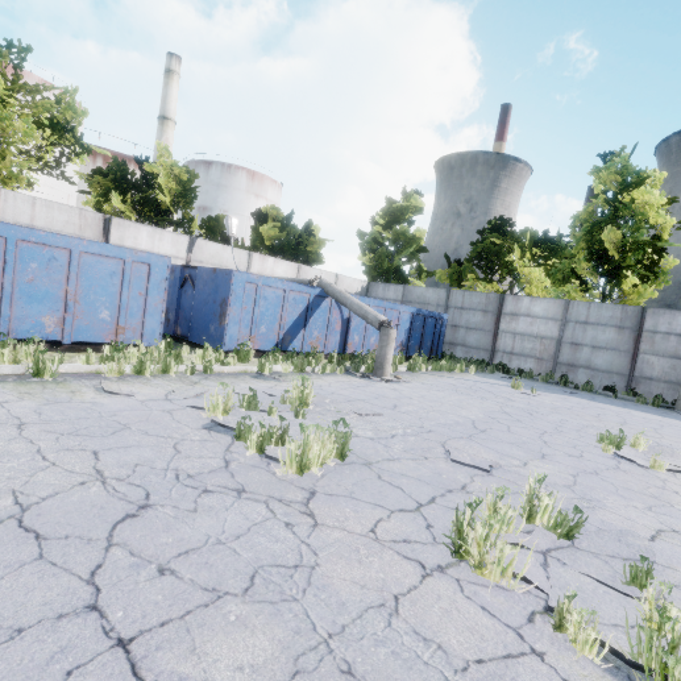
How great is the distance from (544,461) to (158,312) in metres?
8.36

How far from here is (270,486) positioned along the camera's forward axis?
12.7 feet

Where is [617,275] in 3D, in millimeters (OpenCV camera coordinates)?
(12257, -2844, 18530)

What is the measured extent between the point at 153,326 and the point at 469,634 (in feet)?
29.8

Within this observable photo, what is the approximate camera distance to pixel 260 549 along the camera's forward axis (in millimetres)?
2870

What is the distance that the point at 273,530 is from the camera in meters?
3.14

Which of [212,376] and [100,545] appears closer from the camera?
[100,545]

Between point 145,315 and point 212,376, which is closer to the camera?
point 212,376

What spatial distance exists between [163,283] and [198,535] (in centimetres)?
788

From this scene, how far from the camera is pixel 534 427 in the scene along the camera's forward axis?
8.33m

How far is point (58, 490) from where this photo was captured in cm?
326

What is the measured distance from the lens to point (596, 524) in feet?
13.5

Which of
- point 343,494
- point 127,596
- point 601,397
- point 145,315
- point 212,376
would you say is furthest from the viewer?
point 601,397

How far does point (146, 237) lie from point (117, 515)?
588 inches

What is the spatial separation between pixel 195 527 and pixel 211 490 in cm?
61

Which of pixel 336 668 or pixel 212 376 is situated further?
pixel 212 376

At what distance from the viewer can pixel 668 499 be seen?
17.0ft

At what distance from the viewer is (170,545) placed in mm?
2768

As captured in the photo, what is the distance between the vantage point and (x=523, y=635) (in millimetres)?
2409

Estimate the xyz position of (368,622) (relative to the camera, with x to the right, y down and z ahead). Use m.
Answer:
(0.16, 1.58, 2.34)

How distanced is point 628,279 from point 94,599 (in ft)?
71.6

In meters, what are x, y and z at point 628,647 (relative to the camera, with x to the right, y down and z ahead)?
(1.61, 1.72, 2.30)

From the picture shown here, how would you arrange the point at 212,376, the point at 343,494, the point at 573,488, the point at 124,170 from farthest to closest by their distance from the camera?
the point at 124,170
the point at 212,376
the point at 573,488
the point at 343,494
